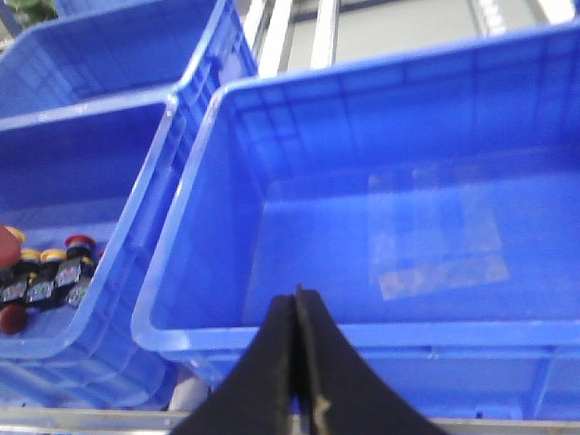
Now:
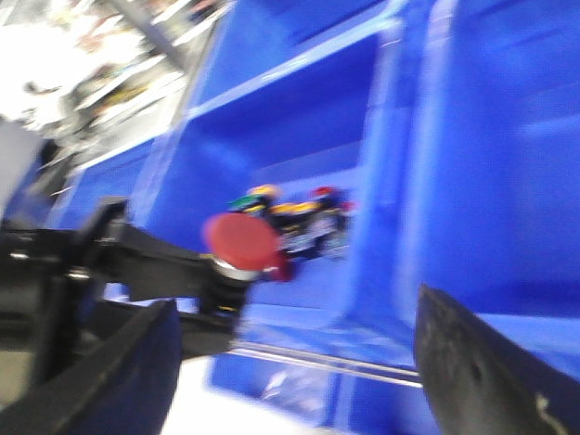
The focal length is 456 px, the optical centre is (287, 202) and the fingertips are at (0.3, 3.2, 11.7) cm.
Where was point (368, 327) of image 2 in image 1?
[100, 360]
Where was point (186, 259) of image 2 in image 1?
out of view
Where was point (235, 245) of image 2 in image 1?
out of view
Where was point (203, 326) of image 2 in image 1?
out of view
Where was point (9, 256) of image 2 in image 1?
out of view
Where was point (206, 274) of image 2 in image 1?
out of view
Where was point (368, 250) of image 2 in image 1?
[109, 284]
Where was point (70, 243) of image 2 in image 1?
out of view
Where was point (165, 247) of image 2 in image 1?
out of view
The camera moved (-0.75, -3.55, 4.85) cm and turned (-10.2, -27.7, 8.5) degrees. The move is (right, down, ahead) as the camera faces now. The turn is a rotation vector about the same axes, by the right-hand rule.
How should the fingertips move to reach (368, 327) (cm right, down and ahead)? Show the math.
Same point in image 1: (100, 360)
Lens distortion: small
Without the rotation = (100, 360) rotated by (10.2, 27.7, -8.5) degrees = (350, 273)
Disparity in y = 273 - 327 = -54 px
Pixels from centre = 273 - 202 = 71 px
Depth = (focal length * move down - pixels from centre * move ahead) / disparity = (456 * (-3.55) - 71 * 4.85) / (-54) = (-1618.8 - 344.35) / (-54) = -1963.15 / (-54) = 36.4 cm
Right of the camera = (x - centre x) * depth / focal length = (368 - 287) * 36.4 / 456 = 6.5 cm
Down from the camera = (y - centre y) * depth / focal length = (327 - 202) * 36.4 / 456 = 10.0 cm
Offset = (right, down, depth) - fingertips = (6.5, 10.0, 36.4) - (0.3, 3.2, 11.7) = (6.2, 6.8, 24.7) cm
Between the fingers? no
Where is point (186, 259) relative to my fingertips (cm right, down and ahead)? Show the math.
Same point in image 1: out of view, so can't triangulate
Estimated depth ~ 26.8 cm
Right of the camera = (x - centre x) * depth / focal length = (186 - 287) * 26.8 / 456 = -5.9 cm
Down from the camera = (y - centre y) * depth / focal length = (259 - 202) * 26.8 / 456 = 3.4 cm
Offset = (right, down, depth) - fingertips = (-5.9, 3.4, 26.8) - (0.3, 3.2, 11.7) = (-6.2, 0.2, 15.1) cm
Between the fingers? no
